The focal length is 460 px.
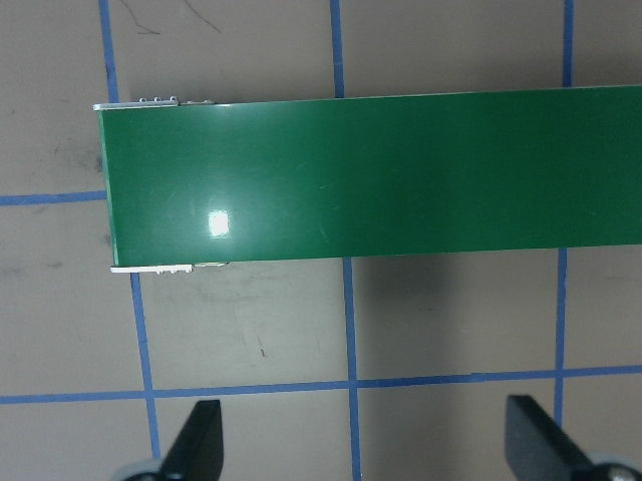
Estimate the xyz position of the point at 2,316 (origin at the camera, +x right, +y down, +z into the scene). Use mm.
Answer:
(-373, 88, 533)

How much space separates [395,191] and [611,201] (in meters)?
0.205

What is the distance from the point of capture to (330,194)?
442mm

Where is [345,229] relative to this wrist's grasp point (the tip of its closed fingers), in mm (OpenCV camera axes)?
(8, -68, 285)

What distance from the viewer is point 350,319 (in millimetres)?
529

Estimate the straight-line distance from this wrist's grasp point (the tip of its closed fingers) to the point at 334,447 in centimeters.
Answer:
43.6

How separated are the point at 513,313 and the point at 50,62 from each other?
1.887 ft

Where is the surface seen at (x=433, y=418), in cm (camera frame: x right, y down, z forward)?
(12.8, 21.1, 54.7)

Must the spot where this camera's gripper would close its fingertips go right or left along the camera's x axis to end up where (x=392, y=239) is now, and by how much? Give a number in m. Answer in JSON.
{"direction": "right", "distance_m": 0.053}

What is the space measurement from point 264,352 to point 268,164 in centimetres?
22.4

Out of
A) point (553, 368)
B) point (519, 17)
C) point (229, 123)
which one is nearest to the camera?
point (229, 123)

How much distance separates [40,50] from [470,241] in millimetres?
488

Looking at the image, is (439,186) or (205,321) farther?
(205,321)

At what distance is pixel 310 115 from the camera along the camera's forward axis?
43.2cm

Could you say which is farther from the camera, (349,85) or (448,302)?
(448,302)

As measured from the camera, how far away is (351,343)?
53.4cm

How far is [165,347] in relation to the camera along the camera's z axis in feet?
1.760

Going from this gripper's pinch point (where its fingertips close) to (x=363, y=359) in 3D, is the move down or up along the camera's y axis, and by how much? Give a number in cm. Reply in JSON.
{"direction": "down", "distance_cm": 8.0}

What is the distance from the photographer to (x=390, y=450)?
0.553 meters

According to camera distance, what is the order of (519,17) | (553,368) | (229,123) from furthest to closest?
(553,368) → (519,17) → (229,123)

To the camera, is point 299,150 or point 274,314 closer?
point 299,150

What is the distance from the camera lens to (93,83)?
1.621ft

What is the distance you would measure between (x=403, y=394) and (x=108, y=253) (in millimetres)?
374

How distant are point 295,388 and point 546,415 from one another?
1.449 feet

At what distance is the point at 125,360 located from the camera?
0.539 m

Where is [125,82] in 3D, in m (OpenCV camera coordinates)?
(-0.213, -0.168, 0.494)

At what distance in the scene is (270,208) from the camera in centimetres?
44.4
